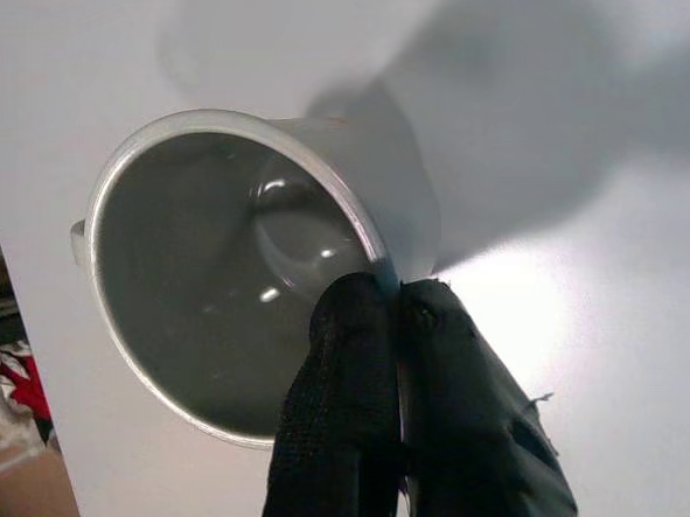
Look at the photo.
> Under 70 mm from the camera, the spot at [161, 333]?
no
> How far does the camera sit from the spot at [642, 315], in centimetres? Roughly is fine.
Roughly 16 cm.
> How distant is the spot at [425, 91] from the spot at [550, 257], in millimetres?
Best guess: 75 mm.
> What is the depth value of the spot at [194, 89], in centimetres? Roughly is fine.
Roughly 24 cm from the viewpoint.
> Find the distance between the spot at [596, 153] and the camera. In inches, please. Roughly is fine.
Roughly 6 in.
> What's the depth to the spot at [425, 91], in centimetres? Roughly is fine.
I'd say 17 cm.
